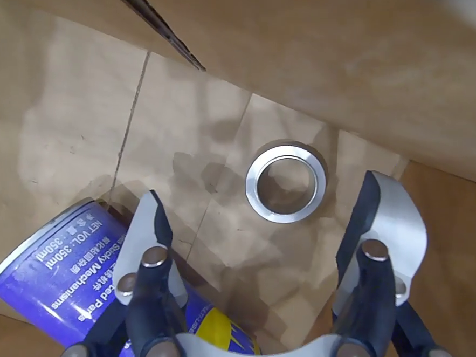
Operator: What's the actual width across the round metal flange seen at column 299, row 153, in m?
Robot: ~0.055 m
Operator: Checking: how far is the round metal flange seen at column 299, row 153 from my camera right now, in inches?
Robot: ~6.8 in
